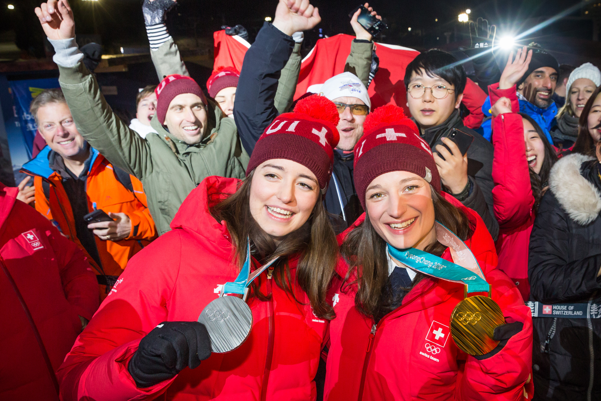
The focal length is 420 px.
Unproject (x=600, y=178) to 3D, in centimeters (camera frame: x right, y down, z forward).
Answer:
(166, -12, 222)

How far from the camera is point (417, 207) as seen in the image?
1702mm

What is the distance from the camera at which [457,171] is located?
2272 mm

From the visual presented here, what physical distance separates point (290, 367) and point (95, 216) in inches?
78.2

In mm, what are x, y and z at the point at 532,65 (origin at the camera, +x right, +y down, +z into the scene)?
(2496, -1450, 4411)

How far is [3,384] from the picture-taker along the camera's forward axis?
2.37m

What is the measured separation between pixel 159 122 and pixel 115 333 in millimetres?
2188

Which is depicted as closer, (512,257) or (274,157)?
(274,157)

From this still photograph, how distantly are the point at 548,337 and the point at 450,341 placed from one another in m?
1.04

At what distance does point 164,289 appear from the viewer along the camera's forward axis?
1.62 metres

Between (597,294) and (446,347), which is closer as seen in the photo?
(446,347)

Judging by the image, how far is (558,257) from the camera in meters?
2.23

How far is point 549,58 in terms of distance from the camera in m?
4.45

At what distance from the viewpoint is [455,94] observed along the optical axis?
2.93 metres

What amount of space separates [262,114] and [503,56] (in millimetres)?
2648

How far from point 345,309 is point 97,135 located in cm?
205

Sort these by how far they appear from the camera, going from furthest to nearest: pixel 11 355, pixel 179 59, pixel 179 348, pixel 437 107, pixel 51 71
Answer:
1. pixel 51 71
2. pixel 179 59
3. pixel 437 107
4. pixel 11 355
5. pixel 179 348

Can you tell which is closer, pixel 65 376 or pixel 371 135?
pixel 65 376

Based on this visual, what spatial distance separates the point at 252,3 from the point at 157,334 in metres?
7.89

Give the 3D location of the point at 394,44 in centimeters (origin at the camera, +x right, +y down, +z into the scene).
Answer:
(131, -215, 581)

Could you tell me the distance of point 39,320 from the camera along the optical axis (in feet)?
8.12

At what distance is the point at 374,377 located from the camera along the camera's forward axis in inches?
63.8

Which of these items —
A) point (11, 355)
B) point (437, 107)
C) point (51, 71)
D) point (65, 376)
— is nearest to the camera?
point (65, 376)
